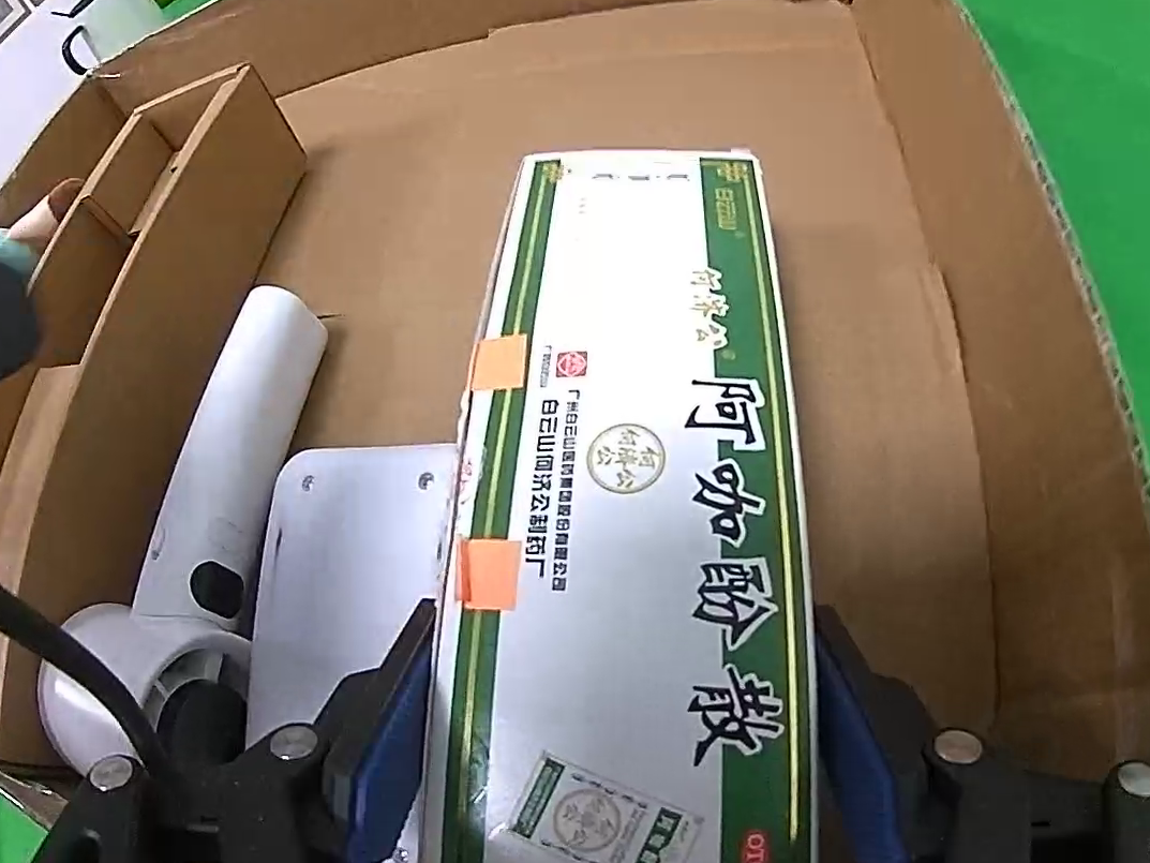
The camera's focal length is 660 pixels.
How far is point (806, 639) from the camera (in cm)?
9.8
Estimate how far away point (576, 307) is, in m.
0.129
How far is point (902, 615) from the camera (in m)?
0.119
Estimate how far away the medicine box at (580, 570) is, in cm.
10.9
